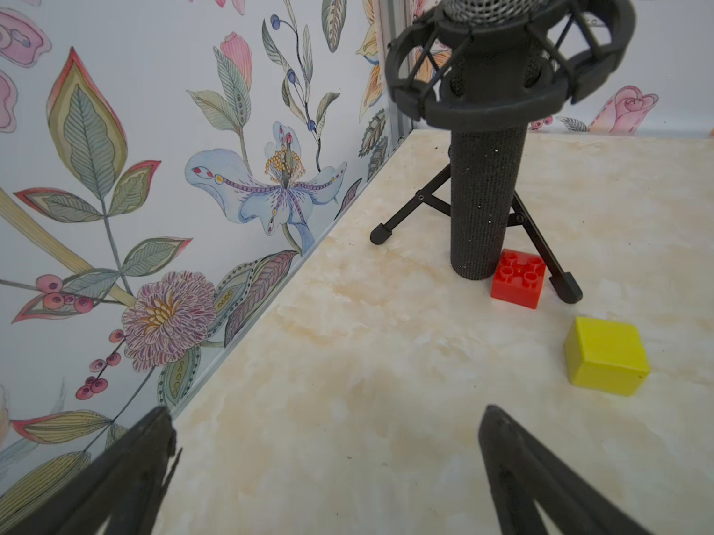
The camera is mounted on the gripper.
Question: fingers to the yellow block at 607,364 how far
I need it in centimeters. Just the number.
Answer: 17.8

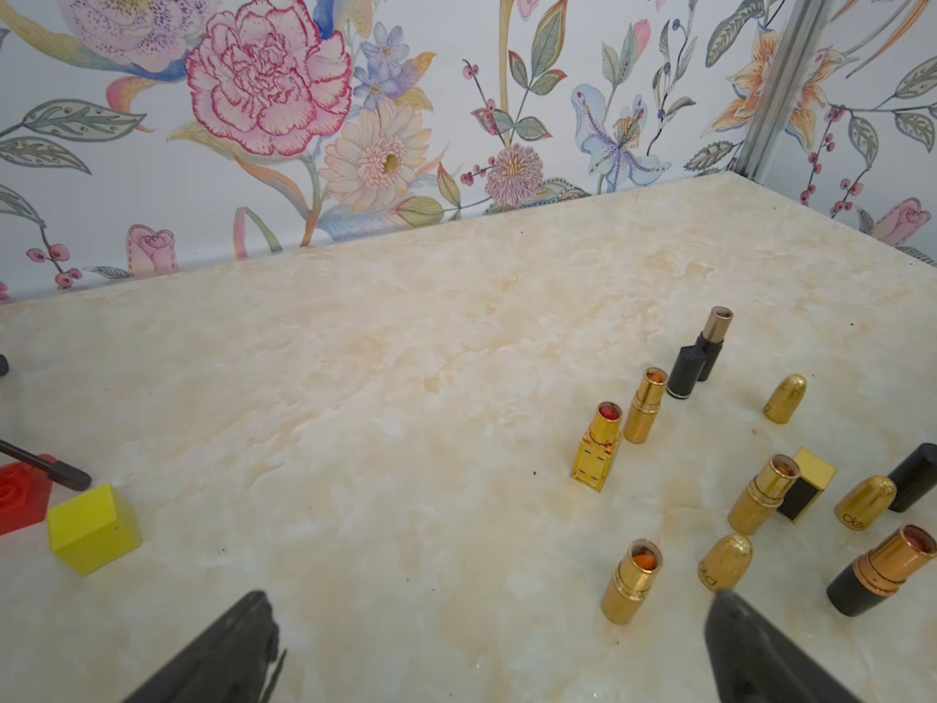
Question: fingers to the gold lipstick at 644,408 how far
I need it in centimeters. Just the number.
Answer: 25.0

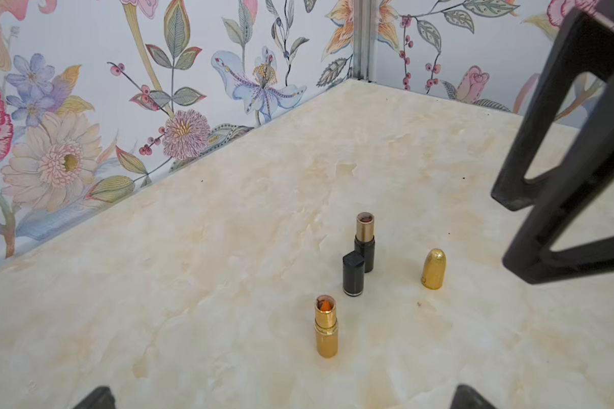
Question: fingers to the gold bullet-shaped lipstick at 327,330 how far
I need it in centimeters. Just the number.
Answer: 18.7

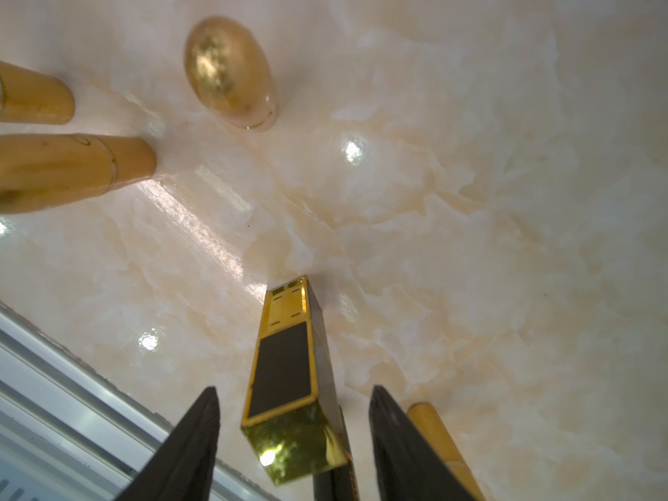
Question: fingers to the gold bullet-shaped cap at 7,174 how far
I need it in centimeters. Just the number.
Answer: 9.8

